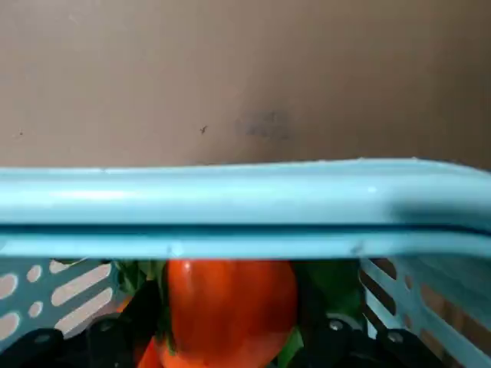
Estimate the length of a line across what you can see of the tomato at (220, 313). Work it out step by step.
Physical size: about 5.5 cm
Edges: (170, 313), (296, 313)
Apparent size = 296 - 170 = 126 px
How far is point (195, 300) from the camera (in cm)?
11.5
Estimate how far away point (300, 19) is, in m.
0.18
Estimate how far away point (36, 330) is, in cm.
9.7
